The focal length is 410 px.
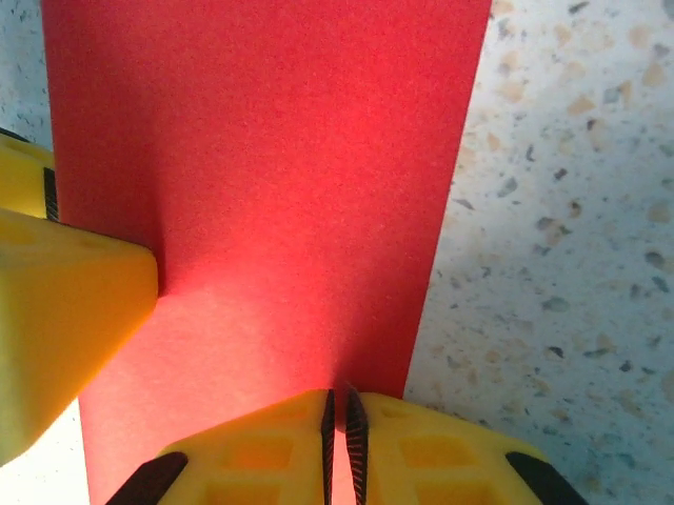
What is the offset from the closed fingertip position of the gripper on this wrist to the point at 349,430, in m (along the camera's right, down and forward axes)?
(0.001, 0.001, -0.009)

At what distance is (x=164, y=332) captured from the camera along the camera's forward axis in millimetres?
98

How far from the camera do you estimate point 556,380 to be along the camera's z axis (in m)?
0.069

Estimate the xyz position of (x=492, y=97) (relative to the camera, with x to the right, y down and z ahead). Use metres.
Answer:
(0.024, -0.025, 0.065)

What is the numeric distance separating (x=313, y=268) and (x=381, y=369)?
0.025 metres

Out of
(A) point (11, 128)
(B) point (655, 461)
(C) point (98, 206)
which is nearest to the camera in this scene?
(B) point (655, 461)

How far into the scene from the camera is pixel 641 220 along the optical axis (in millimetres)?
59

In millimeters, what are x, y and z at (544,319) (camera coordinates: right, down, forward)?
(34, 10, 68)

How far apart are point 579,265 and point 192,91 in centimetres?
7.7

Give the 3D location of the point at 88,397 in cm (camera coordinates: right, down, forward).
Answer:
(-6.7, 3.8, 11.0)

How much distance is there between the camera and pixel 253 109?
7.9 cm

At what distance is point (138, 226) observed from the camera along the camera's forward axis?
0.301ft

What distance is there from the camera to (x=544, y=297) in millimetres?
68

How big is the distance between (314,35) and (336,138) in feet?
0.059

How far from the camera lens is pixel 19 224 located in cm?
6.8

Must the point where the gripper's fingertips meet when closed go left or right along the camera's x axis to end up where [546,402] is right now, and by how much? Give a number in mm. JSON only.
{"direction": "right", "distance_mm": 35}

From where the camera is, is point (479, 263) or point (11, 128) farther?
point (11, 128)

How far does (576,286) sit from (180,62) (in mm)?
82

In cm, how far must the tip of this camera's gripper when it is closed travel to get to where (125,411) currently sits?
6.0

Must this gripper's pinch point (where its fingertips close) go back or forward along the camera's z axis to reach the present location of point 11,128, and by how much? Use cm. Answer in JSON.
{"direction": "forward", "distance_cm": 4.8}

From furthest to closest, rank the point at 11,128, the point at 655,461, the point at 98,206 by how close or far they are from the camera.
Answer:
the point at 11,128 → the point at 98,206 → the point at 655,461

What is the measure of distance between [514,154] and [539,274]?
0.78 inches

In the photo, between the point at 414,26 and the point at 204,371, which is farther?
the point at 204,371

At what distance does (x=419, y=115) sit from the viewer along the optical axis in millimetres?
70

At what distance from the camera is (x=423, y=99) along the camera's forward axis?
0.069m

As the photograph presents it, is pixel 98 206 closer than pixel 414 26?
No

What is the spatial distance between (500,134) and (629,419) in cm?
5.0
